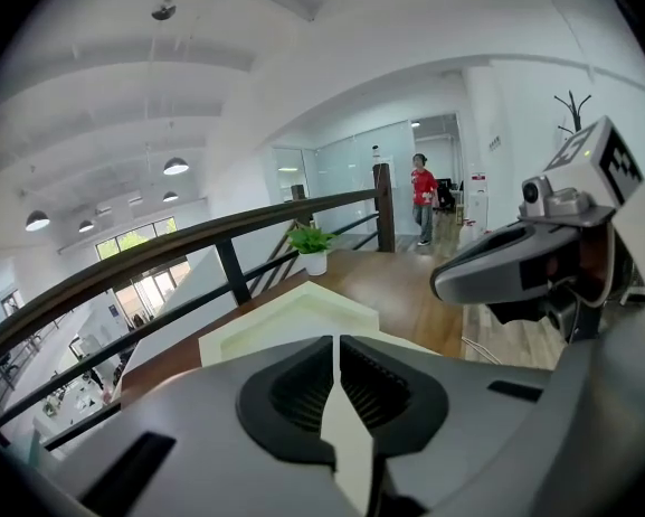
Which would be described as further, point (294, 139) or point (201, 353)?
point (294, 139)

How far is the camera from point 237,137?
2.846m

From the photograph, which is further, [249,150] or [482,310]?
[249,150]

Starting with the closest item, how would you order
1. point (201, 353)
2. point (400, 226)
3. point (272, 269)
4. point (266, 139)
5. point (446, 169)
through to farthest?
point (201, 353) → point (272, 269) → point (266, 139) → point (400, 226) → point (446, 169)

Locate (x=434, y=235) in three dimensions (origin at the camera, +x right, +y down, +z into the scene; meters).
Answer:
(2.299, -0.474, 3.048)

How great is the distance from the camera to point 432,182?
2.532m

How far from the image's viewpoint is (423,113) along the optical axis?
220.8 cm

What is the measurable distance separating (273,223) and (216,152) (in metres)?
4.520

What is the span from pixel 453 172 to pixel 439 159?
1.834ft

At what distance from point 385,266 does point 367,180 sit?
348.6 cm

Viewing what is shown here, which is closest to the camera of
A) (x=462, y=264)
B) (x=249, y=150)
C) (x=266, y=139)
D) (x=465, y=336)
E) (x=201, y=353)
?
(x=462, y=264)

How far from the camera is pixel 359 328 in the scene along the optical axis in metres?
0.337

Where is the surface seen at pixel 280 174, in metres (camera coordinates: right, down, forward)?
(-0.968, -1.882, 3.517)

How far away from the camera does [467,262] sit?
0.090 metres

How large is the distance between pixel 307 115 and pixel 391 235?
6.644 feet

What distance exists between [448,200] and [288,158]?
485.1cm

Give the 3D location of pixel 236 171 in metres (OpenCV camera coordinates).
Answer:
(-1.959, -1.933, 3.373)

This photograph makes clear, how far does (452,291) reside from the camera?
0.094m

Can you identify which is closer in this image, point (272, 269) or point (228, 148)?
point (272, 269)

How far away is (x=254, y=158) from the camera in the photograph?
2.913 m

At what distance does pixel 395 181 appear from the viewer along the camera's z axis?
10.384 ft

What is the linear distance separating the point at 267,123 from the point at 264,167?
882 mm

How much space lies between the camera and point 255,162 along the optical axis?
9.664 ft
